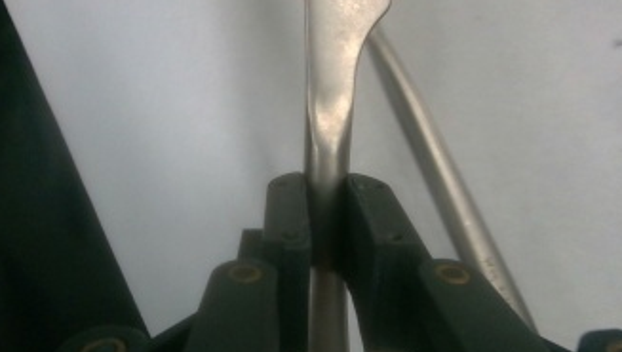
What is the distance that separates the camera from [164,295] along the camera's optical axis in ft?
0.460

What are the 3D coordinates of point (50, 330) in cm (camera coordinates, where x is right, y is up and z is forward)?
(-9.3, -5.5, 14.1)

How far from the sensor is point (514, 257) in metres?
0.155

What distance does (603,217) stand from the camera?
6.28 inches

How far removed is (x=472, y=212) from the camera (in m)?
0.154

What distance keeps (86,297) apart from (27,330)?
0.028 m

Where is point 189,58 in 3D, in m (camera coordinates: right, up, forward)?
(-0.044, 0.042, 0.146)

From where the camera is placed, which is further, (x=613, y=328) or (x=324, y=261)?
(x=613, y=328)

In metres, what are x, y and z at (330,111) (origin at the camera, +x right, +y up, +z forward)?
(0.004, 0.014, 0.087)

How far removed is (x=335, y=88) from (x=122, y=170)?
9.1 centimetres

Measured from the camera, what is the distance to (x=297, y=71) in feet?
0.491

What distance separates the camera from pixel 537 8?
6.39 inches

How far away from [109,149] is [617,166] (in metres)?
0.187

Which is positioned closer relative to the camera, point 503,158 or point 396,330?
point 396,330

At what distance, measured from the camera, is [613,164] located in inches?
6.36

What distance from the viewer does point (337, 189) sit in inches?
3.48

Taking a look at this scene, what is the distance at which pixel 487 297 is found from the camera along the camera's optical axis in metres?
0.062

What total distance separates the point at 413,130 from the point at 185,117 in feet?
0.270

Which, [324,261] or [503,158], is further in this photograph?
[503,158]

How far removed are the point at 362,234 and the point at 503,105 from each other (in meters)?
0.107

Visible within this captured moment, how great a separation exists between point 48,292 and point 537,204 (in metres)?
0.180
